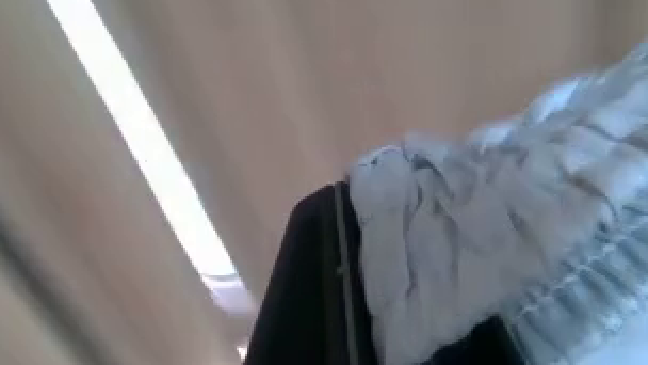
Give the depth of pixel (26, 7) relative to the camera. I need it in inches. 27.2
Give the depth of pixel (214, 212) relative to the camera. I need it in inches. 35.7
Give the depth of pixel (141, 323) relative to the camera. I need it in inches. 39.3
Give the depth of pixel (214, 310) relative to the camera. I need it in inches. 38.8
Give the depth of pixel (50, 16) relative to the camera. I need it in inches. 27.5
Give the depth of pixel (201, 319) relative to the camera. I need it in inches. 38.9
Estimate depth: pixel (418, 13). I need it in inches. 33.8
